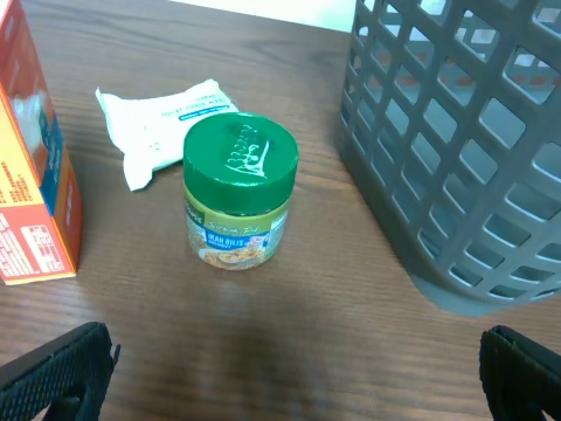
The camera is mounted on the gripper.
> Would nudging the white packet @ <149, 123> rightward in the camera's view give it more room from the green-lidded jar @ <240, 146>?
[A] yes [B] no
B
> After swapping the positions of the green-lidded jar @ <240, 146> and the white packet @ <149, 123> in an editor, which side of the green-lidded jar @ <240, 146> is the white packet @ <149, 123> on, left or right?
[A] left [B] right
B
